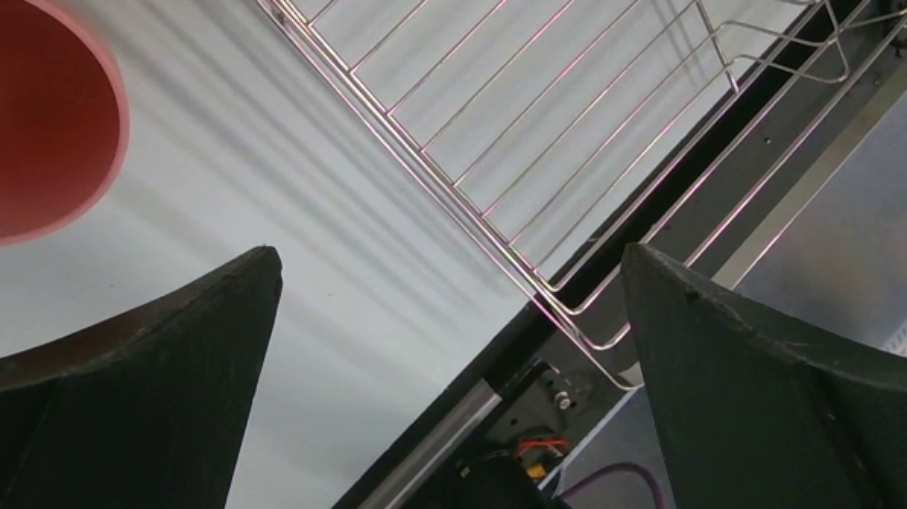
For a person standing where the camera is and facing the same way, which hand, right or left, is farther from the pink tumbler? Right
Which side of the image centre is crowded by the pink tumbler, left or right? Left
